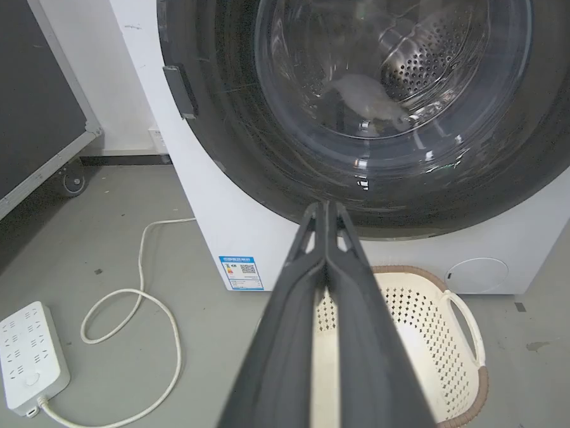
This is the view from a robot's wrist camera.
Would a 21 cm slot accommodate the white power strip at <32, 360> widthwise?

Yes.

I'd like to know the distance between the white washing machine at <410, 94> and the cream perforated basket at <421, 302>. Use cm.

35.2 cm.

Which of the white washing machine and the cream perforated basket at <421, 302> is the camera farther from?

The cream perforated basket.

